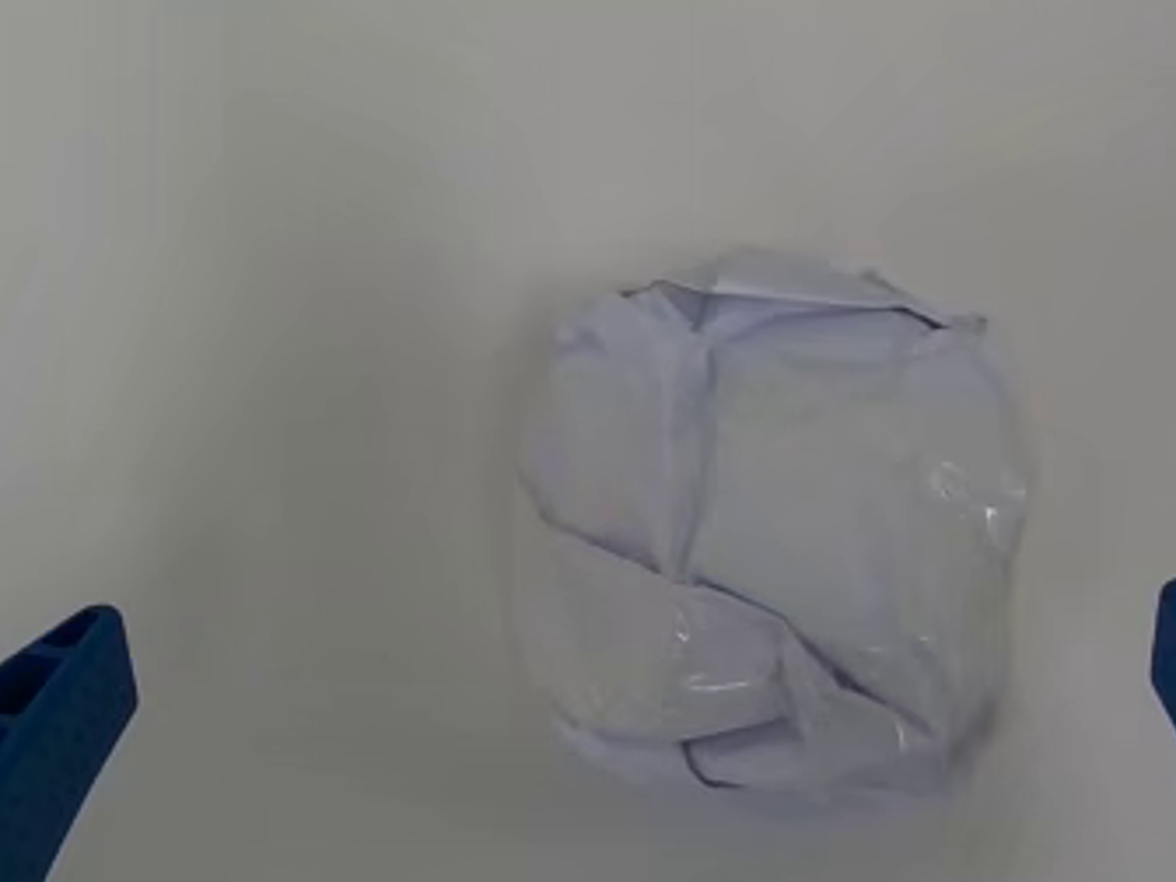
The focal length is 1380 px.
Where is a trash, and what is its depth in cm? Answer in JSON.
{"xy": [771, 533], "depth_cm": 16.6}
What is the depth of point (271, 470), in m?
0.216
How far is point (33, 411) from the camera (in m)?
0.219
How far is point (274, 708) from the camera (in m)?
0.202
